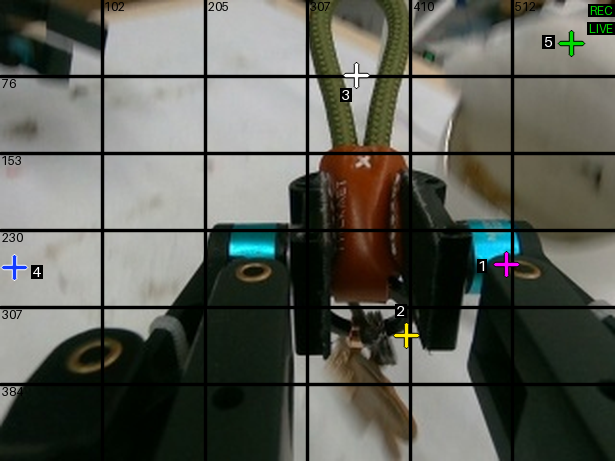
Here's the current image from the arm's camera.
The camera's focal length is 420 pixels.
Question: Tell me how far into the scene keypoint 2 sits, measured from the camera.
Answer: About 0.225 m

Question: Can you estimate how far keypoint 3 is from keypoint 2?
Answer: About 0.299 m

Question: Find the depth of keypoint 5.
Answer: About 0.154 m

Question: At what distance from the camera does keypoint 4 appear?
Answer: About 0.252 m

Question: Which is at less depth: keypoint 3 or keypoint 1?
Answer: Keypoint 1

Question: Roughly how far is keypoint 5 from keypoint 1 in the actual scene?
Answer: About 0.131 m

